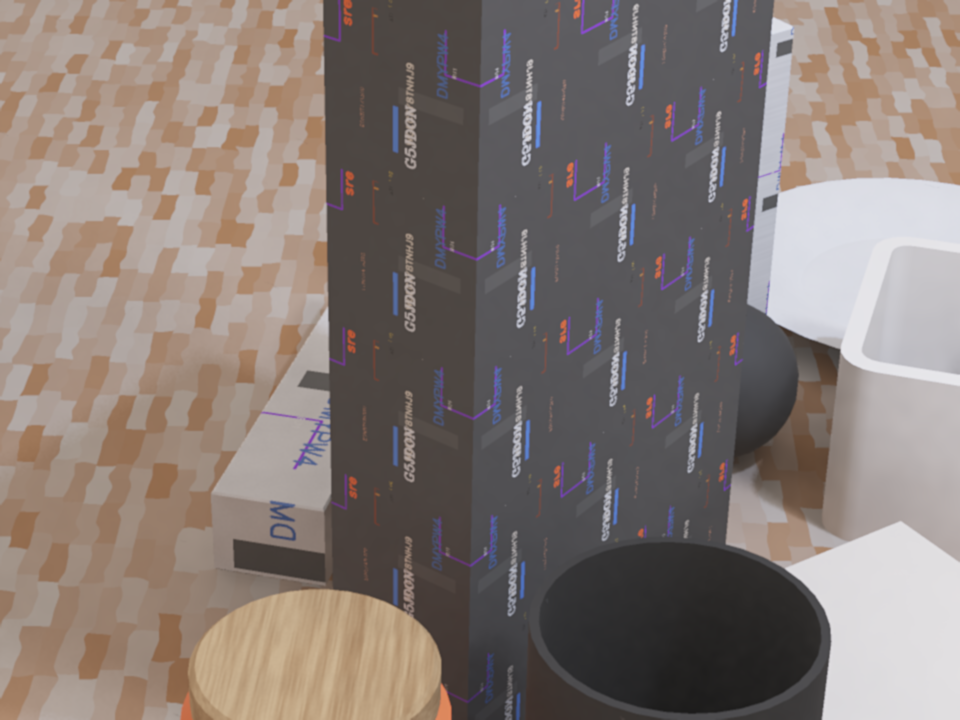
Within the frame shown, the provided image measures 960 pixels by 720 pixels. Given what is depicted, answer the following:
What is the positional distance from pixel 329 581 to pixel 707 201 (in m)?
0.218

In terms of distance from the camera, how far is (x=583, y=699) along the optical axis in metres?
0.663

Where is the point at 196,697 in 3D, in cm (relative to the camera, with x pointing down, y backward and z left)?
(9.5, -65.0, 8.0)

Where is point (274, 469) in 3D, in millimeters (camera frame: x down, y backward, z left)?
(42, -886, 79)

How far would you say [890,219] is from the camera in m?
1.138

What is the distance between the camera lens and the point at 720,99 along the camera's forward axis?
76.9 centimetres

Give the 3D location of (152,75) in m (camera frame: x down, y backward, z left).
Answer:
(-0.160, -1.294, 0.184)

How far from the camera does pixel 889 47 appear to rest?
1.349 meters

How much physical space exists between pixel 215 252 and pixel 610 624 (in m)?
0.434

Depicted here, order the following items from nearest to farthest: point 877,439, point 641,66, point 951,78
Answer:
point 641,66, point 877,439, point 951,78

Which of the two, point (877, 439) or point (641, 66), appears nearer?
point (641, 66)

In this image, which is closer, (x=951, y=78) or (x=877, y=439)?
(x=877, y=439)

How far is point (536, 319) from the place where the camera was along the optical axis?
0.718 metres

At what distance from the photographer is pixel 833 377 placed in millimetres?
1023

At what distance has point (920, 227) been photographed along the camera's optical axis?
1.135m

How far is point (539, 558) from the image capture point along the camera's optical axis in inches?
30.34

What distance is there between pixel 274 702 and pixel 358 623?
0.043 meters

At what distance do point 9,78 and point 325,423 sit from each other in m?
0.461

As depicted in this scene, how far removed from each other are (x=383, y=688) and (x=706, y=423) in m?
0.230

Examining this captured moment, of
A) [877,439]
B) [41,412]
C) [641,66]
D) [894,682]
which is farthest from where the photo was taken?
[41,412]

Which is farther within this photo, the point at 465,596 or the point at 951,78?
the point at 951,78

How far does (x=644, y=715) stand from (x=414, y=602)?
4.99 inches

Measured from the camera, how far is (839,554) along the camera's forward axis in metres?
0.849
